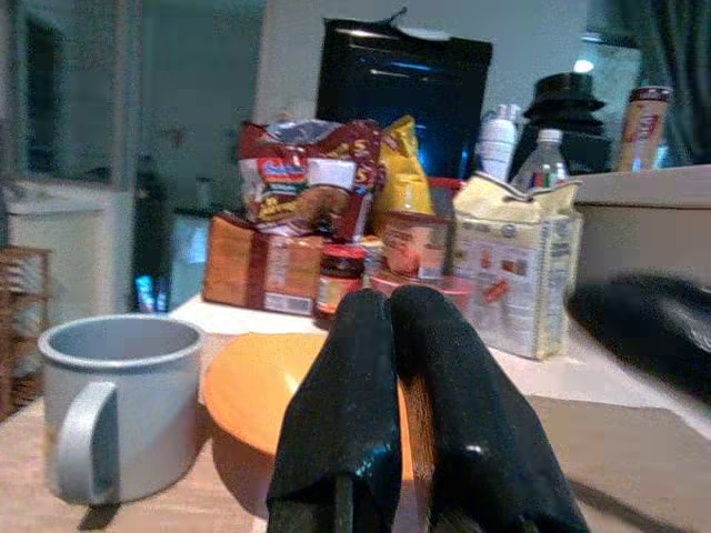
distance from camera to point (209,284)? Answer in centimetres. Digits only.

59.3

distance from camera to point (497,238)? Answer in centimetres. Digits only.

51.6

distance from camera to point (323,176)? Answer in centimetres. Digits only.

55.7

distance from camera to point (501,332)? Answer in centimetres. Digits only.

52.1

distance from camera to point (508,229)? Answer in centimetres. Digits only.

50.3

